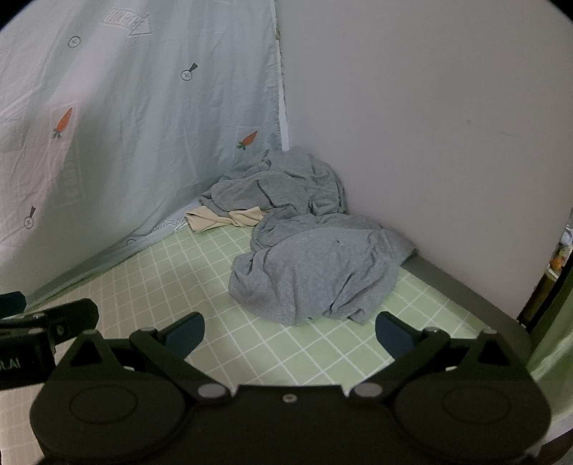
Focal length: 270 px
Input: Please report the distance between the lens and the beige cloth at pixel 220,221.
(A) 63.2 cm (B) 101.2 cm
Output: (A)
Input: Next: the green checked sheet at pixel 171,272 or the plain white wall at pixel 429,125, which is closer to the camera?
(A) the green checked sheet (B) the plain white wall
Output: (B)
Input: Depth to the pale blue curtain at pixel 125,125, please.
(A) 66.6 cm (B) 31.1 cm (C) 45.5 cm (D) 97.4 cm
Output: (C)
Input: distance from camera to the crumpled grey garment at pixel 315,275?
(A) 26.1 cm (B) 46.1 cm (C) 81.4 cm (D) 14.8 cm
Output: (B)
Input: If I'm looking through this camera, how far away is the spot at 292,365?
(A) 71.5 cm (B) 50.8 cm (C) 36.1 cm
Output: (C)
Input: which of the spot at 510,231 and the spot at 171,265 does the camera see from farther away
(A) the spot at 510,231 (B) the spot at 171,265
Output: (B)
